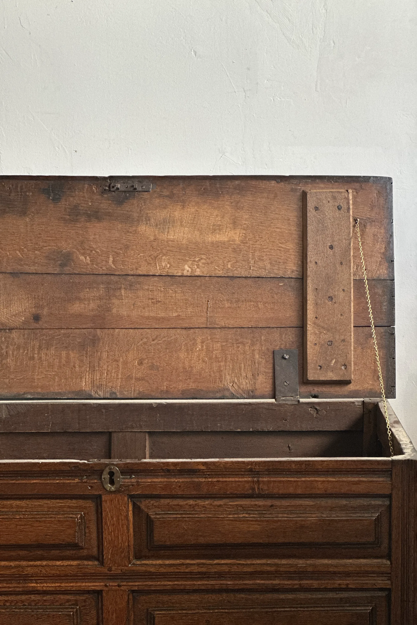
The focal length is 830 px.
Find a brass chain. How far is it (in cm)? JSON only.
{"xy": [374, 340], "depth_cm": 194.6}
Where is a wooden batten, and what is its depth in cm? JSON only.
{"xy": [327, 286], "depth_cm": 194.2}
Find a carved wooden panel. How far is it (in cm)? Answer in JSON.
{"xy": [261, 527], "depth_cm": 155.0}
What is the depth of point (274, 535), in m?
1.55
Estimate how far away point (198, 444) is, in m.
2.00
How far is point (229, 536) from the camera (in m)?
1.55
